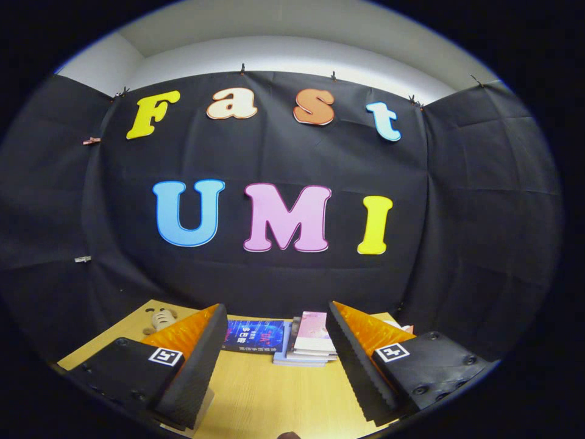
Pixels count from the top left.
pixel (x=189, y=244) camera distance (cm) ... 77.9
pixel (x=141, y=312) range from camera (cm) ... 59.9
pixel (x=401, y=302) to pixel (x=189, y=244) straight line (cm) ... 113.7
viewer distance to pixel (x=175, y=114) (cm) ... 76.9
